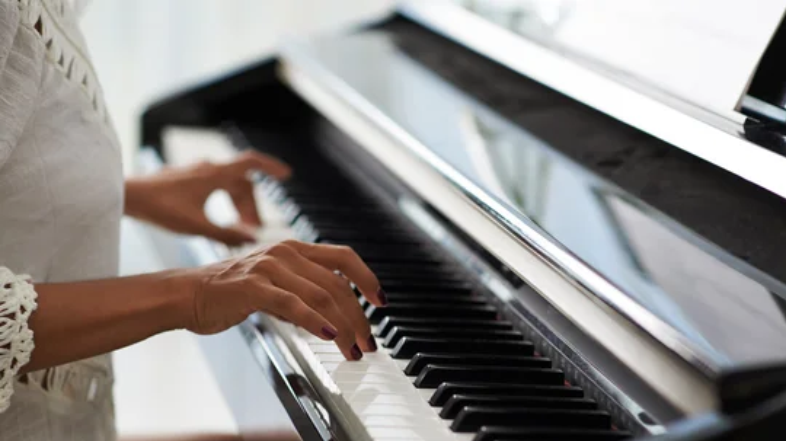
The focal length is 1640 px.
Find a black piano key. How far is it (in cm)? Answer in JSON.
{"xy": [527, 418], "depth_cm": 106.8}
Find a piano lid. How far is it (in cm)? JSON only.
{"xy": [581, 217], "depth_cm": 120.8}
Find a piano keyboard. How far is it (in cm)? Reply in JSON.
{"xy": [433, 367], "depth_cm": 113.2}
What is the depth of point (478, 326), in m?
1.22
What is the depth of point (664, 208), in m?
1.21
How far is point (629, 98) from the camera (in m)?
1.36
